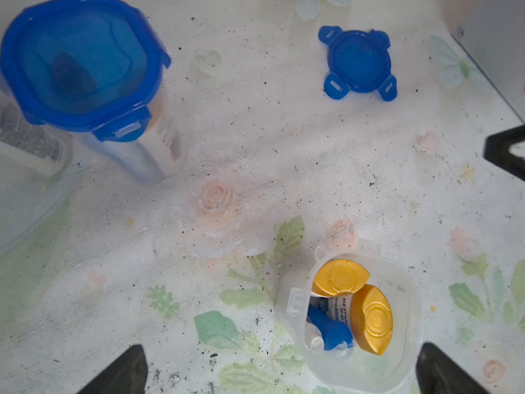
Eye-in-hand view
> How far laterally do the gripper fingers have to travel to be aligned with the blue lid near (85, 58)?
left 119 millimeters
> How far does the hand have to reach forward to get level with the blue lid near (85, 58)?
122 millimeters
